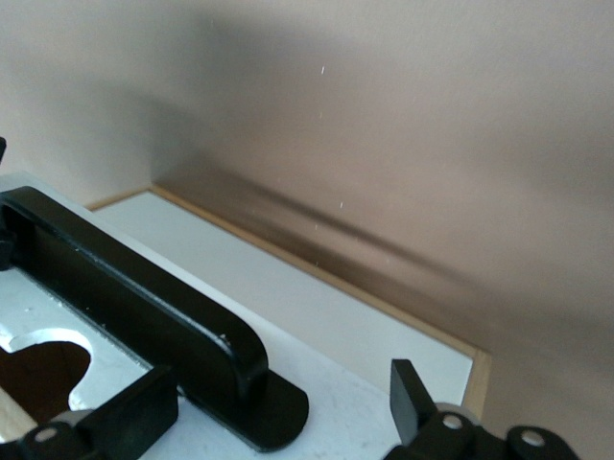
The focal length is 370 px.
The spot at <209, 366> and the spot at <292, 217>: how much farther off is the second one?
Around 0.148 metres, I think.
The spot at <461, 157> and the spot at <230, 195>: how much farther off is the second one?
Around 0.108 metres, I think.
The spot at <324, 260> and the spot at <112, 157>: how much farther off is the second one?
Around 0.091 metres, I think.
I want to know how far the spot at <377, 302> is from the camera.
0.270 metres or so.
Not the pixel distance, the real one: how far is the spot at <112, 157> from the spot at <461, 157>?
Roughly 0.345 metres.
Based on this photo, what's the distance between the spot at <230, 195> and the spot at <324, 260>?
I get 0.100 metres.
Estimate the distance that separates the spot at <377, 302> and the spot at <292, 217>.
Somewhere around 0.093 metres.
